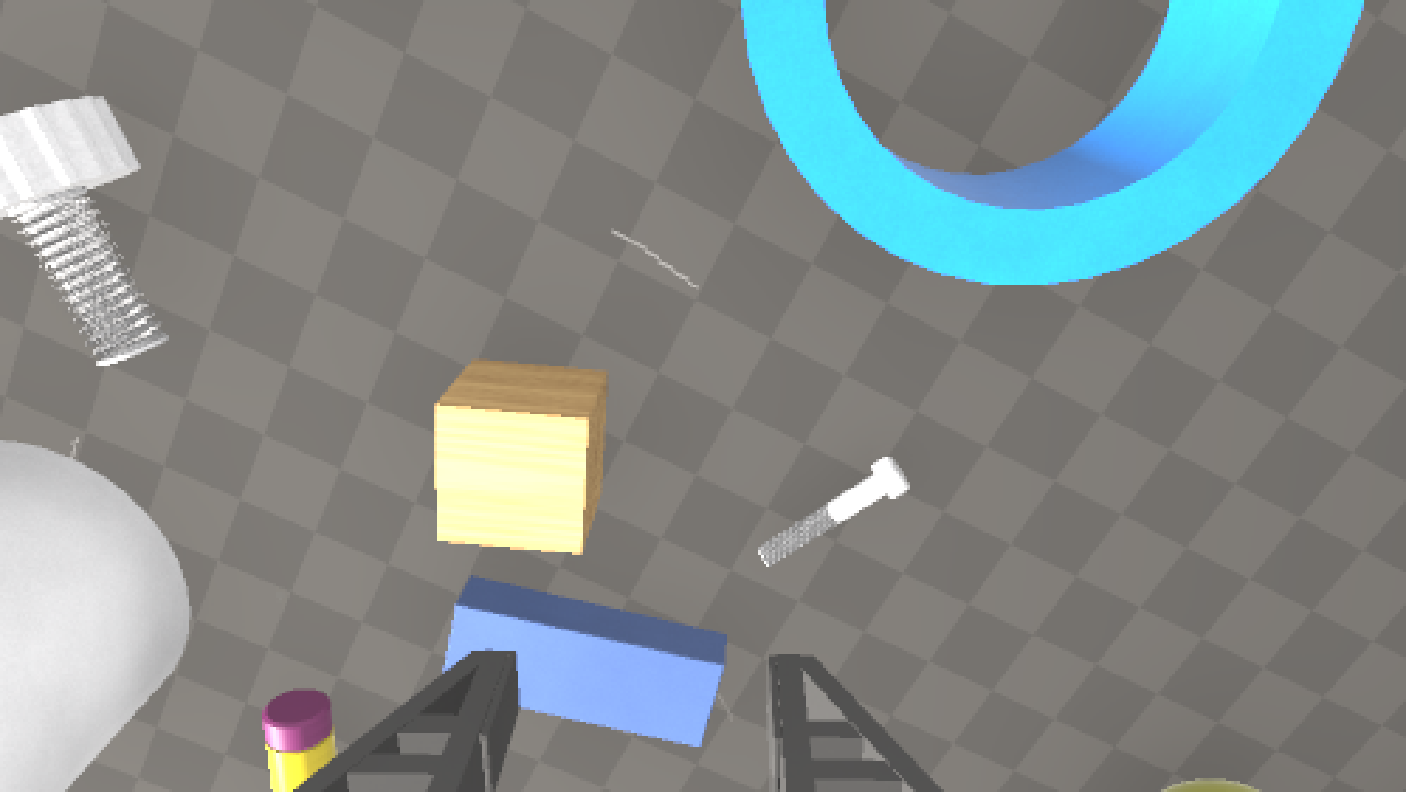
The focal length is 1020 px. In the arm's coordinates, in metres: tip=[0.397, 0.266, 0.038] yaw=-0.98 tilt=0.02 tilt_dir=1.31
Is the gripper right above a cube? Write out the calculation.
Cube: pixel (519, 455)
Going straight down, the gripper lands at: (694, 368)
Offset right in the picture ≈ -0.036 m
Offset up in the picture ≈ -0.010 m
Picture right, in the arm's axes = (cos(yaw), sin(yaw)) = (cos(-0.98), sin(-0.98)) = (0.557, -0.830)
Picture up, in the arm's axes = (-sin(yaw), cos(yaw)) = (0.830, 0.557)
Move = offset right × picture right + offset up × picture up = -0.036 × (0.557, -0.830) + (-0.010) × (0.830, 0.557) = (-0.028, 0.024) m
Target = tip + move = (0.397, 0.266) + (-0.028, 0.024) = (0.369, 0.290) m
Distance to move = √((-0.028)² + 0.024²) = 0.037 m
Lined up (within 0.02 m)? 0.037 ≥ 0.02, so no
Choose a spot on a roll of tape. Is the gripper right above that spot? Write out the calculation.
Roll of tape: pixel (1212, 66)
Going straight down, the gripper lands at: (694, 368)
Offset right in the picture ≈ 0.097 m
Offset up in the picture ≈ 0.071 m
Picture right, in the arm's axes = (cos(yaw), sin(yaw)) = (cos(-0.98), sin(-0.98)) = (0.557, -0.830)
Picture up, in the arm's axes = (-sin(yaw), cos(yaw)) = (0.830, 0.557)
Move = offset right × picture right + offset up × picture up = 0.097 × (0.557, -0.830) + 0.071 × (0.830, 0.557) = (0.113, -0.041) m
Target = tip + move = (0.397, 0.266) + (0.113, -0.041) = (0.510, 0.225) m
Distance to move = √(0.113² + (-0.041)²) = 0.120 m
Lined up (within 0.02 m)? 0.120 ≥ 0.02, so no
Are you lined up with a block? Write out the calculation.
Block: pixel (595, 660)
Going straight down, the gripper lands at: (694, 368)
Offset right in the picture ≈ -0.024 m
Offset up in the picture ≈ -0.074 m
Picture right, in the arm's axes = (cos(yaw), sin(yaw)) = (cos(-0.98), sin(-0.98)) = (0.557, -0.830)
Picture up, in the arm's axes = (-sin(yaw), cos(yaw)) = (0.830, 0.557)
Move = offset right × picture right + offset up × picture up = -0.024 × (0.557, -0.830) + (-0.074) × (0.830, 0.557) = (-0.075, -0.021) m
Target = tip + move = (0.397, 0.266) + (-0.075, -0.021) = (0.322, 0.245) m
Distance to move = √((-0.075)² + (-0.021)²) = 0.078 m
Lined up (within 0.02 m)? 0.078 ≥ 0.02, so no
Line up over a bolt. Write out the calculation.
Bolt: pixel (838, 511)
Going straight down, the gripper lands at: (694, 368)
Offset right in the picture ≈ 0.035 m
Offset up in the picture ≈ -0.033 m
Picture right, in the arm's axes = (cos(yaw), sin(yaw)) = (cos(-0.98), sin(-0.98)) = (0.557, -0.830)
Picture up, in the arm's axes = (-sin(yaw), cos(yaw)) = (0.830, 0.557)
Move = offset right × picture right + offset up × picture up = 0.035 × (0.557, -0.830) + (-0.033) × (0.830, 0.557) = (-0.008, -0.047) m
Target = tip + move = (0.397, 0.266) + (-0.008, -0.047) = (0.389, 0.219) m
Distance to move = √((-0.008)² + (-0.047)²) = 0.048 m
Lined up already (within 0.02 m)? 0.048 ≥ 0.02, so no
